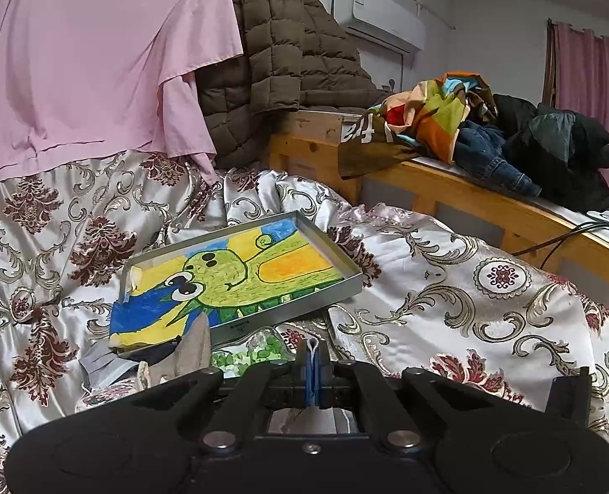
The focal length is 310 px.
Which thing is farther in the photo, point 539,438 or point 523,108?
point 523,108

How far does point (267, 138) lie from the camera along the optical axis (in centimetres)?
87.2

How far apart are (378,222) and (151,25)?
1.05m

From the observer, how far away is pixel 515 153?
18.72 inches

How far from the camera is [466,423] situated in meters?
0.06

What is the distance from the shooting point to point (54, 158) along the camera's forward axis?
23.73 inches

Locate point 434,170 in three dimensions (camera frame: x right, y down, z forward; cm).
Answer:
(24.8, -15.2, 55.9)

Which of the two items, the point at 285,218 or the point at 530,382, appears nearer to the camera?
the point at 530,382

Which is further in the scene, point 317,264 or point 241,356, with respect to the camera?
point 317,264

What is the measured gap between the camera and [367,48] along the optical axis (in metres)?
1.69

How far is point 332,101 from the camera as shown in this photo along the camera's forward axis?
84.9cm

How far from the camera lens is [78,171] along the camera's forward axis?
62.2 centimetres

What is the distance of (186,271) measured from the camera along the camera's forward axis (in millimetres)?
542

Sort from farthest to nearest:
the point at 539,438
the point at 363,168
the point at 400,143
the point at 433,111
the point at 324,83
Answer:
the point at 324,83 > the point at 363,168 > the point at 400,143 > the point at 433,111 > the point at 539,438

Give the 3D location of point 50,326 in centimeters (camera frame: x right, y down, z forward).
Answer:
(-38.9, 10.9, 35.0)

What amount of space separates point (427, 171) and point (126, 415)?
1.991 feet

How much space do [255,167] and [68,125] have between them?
0.66 meters

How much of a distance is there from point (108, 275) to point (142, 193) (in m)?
0.22

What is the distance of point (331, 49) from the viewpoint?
0.89 metres

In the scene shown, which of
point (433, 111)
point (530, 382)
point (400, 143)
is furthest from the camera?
point (400, 143)

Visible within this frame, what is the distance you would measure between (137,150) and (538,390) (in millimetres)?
999

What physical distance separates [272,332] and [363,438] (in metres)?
0.32

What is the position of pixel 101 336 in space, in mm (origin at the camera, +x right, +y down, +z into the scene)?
(-309, 128, 389)
